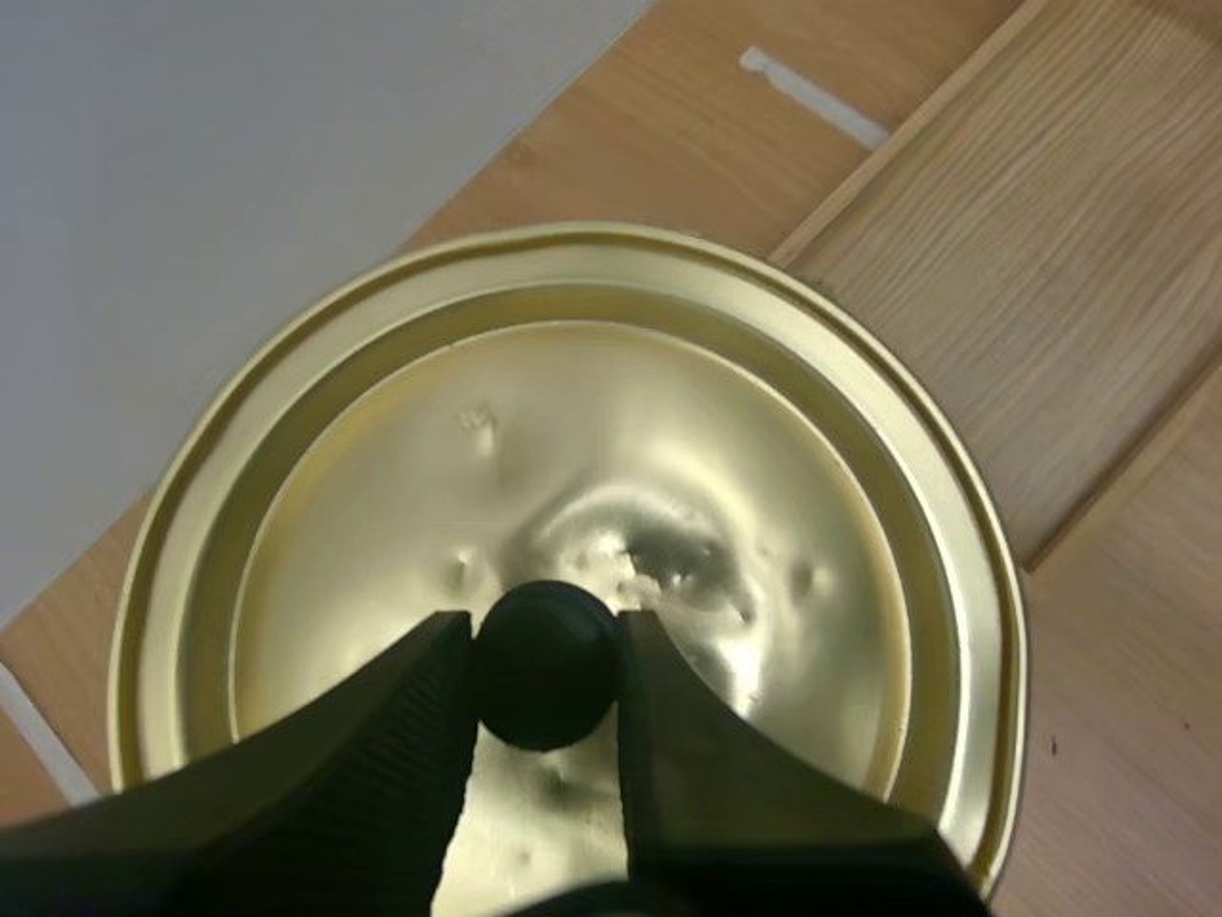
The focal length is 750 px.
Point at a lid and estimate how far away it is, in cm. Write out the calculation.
Pixel: (625, 411)
Endpoints: (164, 480), (1019, 584)
Span in pixels = sqrt((1019 - 164)^2 + (584 - 480)^2) = 861 px
Actual span ≈ 16.1 cm
Depth = focal length * actual span / span in pixels = 750 * 16.1 / 861 = 14.0 cm
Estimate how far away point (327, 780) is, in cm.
6.9
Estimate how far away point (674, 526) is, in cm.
14.4
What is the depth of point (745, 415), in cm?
14.7
